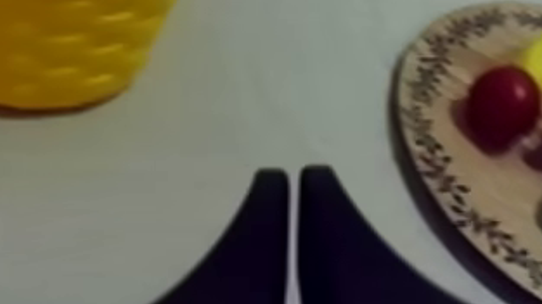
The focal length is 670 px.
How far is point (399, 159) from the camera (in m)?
0.401
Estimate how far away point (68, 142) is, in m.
0.359
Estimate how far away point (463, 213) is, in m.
0.361
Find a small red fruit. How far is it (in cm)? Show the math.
Position in the image: (501, 109)
Endpoints: (473, 134), (531, 77)
Apparent size = √((531 − 473)² + (134 − 77)²) = 81 px
Real size ≈ 5.2 cm
Depth = focal length × real size ÷ apparent size = 670 × 5.2 ÷ 81 = 43.0 cm
